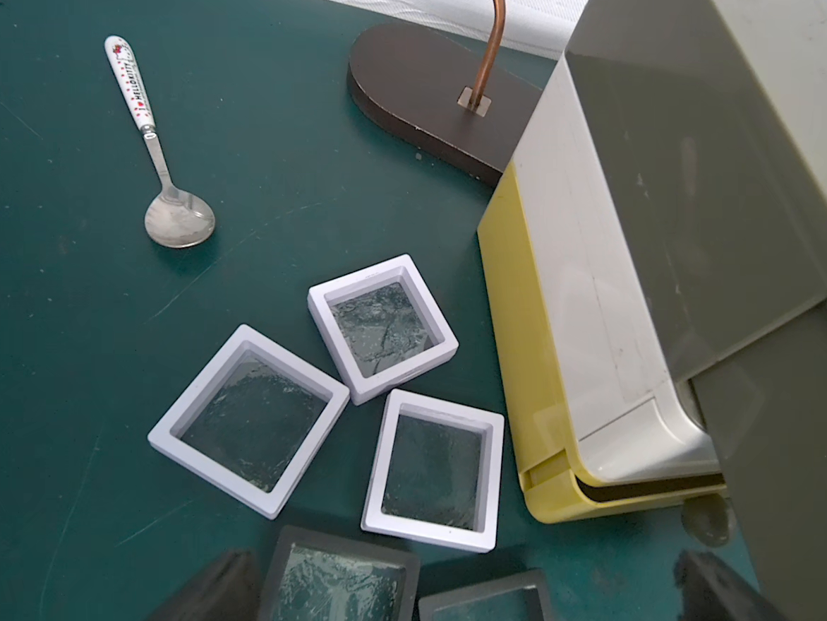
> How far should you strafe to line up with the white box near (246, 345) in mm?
121 mm left
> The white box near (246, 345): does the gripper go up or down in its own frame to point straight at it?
down
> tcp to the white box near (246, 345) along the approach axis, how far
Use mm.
about 161 mm
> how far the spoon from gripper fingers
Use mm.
about 268 mm
